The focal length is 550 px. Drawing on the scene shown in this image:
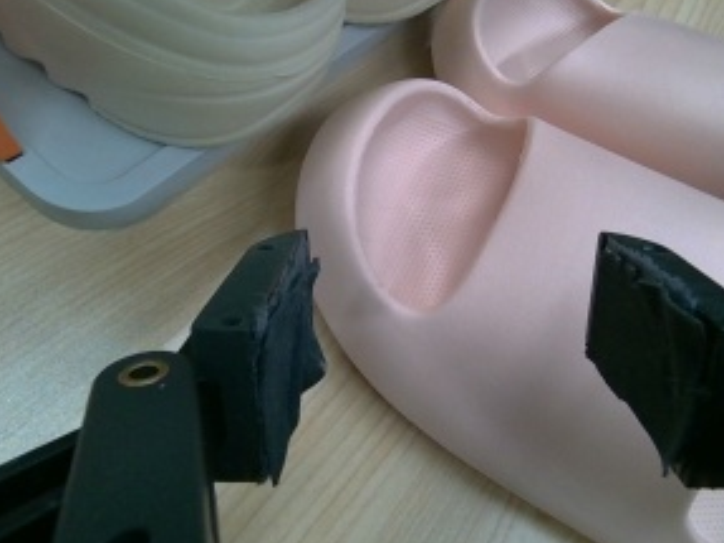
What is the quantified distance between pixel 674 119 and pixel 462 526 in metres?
0.15

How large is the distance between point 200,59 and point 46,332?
0.09 meters

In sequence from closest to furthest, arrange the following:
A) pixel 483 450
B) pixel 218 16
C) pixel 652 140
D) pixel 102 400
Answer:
1. pixel 102 400
2. pixel 218 16
3. pixel 483 450
4. pixel 652 140

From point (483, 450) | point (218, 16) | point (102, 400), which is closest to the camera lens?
point (102, 400)

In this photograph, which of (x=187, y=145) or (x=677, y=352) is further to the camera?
(x=187, y=145)

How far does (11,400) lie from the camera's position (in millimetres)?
151

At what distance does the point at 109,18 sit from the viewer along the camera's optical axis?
0.14 meters

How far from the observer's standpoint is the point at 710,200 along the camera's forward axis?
0.16 m

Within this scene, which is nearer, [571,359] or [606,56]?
[571,359]

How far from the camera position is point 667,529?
15.2cm

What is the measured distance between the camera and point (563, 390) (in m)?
0.15

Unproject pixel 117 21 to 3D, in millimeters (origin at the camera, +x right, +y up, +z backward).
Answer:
(-62, 64, -142)

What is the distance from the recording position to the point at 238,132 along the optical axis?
0.576 ft

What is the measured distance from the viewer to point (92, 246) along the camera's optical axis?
0.565ft

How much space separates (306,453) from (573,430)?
0.257ft

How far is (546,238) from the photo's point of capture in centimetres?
15.1

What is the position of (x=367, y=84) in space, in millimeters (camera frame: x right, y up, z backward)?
(2, 78, -229)

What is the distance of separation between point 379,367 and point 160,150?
9.8cm

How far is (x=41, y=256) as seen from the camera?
0.17 m

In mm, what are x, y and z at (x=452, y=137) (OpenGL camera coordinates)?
(32, 46, -188)

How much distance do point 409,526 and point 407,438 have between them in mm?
26

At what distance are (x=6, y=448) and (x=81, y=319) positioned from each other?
0.122 ft
